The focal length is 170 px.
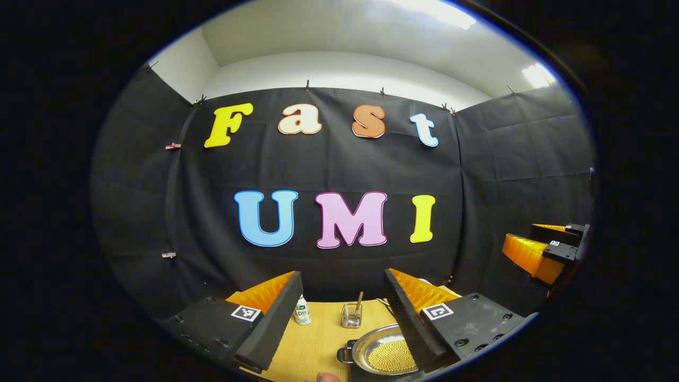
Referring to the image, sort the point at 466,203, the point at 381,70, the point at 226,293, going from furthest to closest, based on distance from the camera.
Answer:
the point at 381,70 → the point at 466,203 → the point at 226,293

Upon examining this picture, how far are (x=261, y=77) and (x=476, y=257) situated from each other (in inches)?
80.92

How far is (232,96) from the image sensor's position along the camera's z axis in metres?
0.82

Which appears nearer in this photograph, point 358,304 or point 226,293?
point 358,304

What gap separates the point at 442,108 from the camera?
1.03m

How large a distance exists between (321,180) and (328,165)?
95mm

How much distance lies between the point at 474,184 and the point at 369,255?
822mm

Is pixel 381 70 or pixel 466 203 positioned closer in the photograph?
pixel 466 203

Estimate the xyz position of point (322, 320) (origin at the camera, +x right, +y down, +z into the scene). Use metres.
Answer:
(-0.069, 0.610, 0.530)

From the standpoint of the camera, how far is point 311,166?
843 mm

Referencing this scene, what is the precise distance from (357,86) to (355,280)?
141.8cm

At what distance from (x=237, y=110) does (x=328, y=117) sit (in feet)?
1.95

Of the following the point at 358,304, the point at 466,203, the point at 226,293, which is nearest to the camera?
the point at 358,304

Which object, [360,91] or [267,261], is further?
[360,91]

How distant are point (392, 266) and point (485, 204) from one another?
0.70 metres

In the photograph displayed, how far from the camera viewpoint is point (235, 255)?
0.72 m

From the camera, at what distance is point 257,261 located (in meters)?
0.74

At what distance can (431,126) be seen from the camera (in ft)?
3.14

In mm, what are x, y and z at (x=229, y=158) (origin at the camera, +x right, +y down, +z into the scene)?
(-603, -222, 777)

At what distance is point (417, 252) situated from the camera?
32.95 inches

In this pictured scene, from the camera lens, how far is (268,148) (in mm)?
816

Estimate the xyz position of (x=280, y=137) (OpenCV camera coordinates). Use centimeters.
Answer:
(-31.4, -34.4, 83.4)

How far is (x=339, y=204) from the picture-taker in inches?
32.66
